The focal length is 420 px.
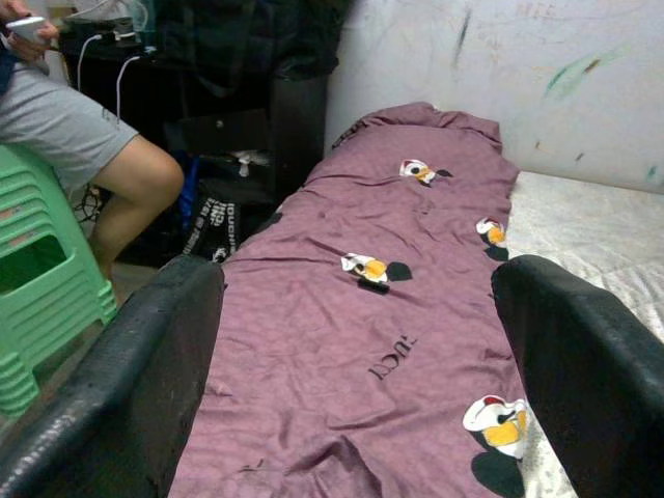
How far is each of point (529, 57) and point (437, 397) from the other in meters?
1.001

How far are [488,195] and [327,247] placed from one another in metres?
0.439

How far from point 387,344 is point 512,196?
26.57 inches

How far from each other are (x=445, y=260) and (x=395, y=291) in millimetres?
140

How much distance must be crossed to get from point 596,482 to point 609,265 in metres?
0.876

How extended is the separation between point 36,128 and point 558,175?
4.201ft

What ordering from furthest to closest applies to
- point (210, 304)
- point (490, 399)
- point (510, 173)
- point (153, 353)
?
1. point (510, 173)
2. point (490, 399)
3. point (210, 304)
4. point (153, 353)

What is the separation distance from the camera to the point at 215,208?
114.7 cm

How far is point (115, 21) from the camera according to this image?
1231mm

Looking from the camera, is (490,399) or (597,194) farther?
(597,194)

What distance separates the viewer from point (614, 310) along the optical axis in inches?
2.74

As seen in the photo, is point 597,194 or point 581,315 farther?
point 597,194

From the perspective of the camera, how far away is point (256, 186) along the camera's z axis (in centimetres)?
117.9

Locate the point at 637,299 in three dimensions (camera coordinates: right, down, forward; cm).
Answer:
(51.3, 9.2, 70.4)

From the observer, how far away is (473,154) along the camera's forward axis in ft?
3.604

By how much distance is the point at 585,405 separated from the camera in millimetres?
69

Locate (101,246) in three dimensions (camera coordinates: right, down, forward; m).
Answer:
(-0.545, 0.005, 0.998)

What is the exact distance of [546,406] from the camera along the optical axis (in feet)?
0.267

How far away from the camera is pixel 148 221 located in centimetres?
98.4

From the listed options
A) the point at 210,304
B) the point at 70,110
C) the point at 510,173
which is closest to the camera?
the point at 210,304

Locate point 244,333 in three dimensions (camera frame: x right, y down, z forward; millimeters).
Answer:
(-119, 122, 577)

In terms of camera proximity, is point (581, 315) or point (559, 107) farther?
point (559, 107)

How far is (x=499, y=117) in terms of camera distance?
1203 mm
